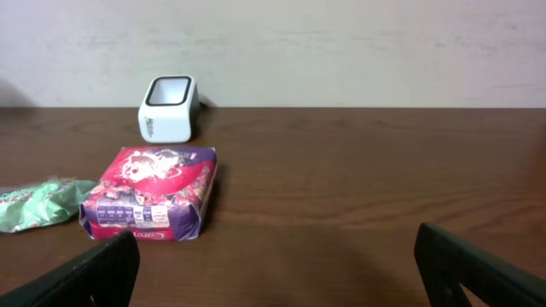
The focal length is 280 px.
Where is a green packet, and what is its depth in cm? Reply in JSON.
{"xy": [38, 205], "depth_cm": 30.5}
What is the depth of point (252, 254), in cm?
28.3
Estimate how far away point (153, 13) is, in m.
0.52
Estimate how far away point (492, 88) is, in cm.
54.5
